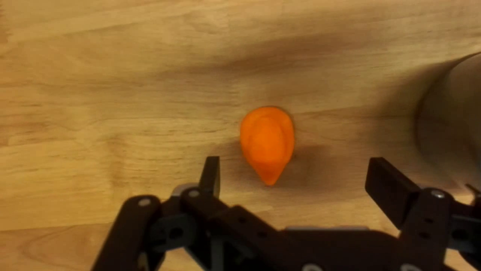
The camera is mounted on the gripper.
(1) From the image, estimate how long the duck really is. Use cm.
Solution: 5.5 centimeters.
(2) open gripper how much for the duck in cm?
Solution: 3.7 centimeters.
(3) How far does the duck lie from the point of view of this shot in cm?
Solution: 17.8 centimeters.
